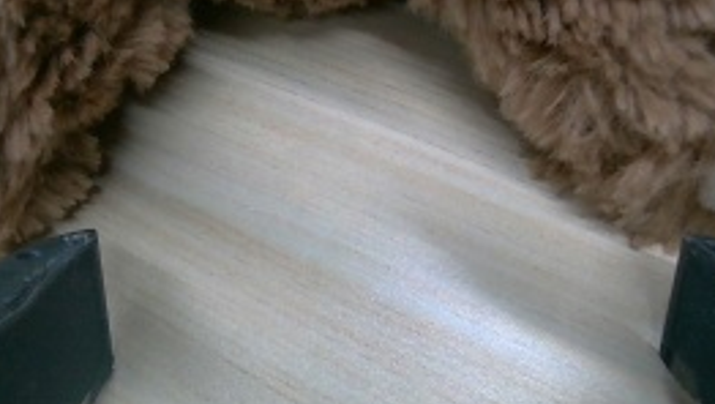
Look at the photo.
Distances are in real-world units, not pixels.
Going straight from the point at (533, 184) to the point at (206, 129) covers 6.4cm.
Going straight from the point at (364, 66) to the point at (206, 249) covers 5.1cm.
The estimated depth of the point at (339, 285) from the camera is 10.2cm.
Seen from the camera, the point at (206, 249) lies at a depth of 10.5cm.
Of the point at (364, 66) and the point at (536, 375), nearest the camera position is the point at (536, 375).
From the viewpoint of this photo, the point at (206, 129) is 11.7cm away.
The photo places the point at (533, 184) at a depth of 11.3cm.
